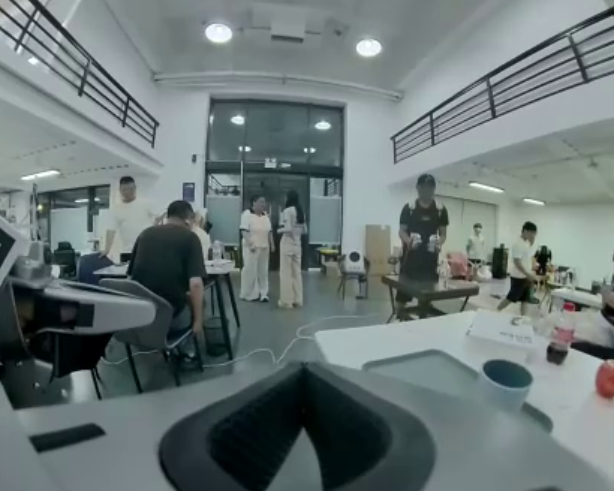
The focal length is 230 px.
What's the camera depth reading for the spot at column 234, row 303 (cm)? Maybe 220 centimeters.
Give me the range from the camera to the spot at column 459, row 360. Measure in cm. About 44 centimeters.
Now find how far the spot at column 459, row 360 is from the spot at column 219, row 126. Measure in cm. Around 635 centimeters.
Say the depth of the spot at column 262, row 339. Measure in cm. I'd estimate 206 centimeters.
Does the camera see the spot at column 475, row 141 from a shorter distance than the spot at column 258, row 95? yes
